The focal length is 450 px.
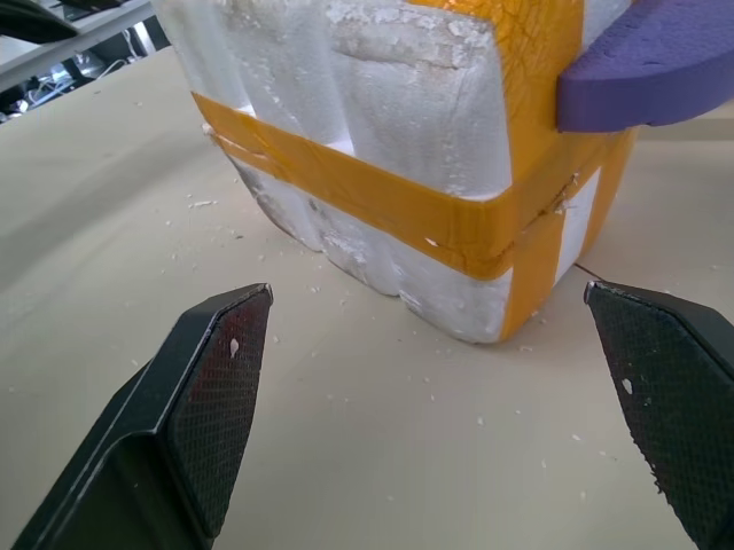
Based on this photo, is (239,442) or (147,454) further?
(239,442)

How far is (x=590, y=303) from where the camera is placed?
3.95 inches

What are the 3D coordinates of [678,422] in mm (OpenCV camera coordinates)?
(50, 24, 71)

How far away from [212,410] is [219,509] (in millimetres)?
16

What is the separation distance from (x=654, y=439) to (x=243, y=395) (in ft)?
0.241

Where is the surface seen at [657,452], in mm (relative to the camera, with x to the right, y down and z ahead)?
(50, 31, 76)

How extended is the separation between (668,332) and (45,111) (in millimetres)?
906

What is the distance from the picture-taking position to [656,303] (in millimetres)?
79

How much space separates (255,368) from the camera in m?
0.091

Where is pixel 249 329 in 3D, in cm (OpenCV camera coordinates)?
(-2.2, 1.1, 8.7)

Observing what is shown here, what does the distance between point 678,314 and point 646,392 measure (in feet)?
0.051

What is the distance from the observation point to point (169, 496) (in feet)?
0.203

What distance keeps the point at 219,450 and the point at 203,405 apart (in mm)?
10

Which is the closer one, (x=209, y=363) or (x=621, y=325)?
(x=209, y=363)

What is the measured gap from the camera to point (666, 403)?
0.074 meters

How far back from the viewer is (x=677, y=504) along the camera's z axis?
7.1cm

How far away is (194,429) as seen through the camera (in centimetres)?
6.4

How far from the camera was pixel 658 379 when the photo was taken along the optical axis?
0.076 metres

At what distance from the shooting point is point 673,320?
0.240 feet
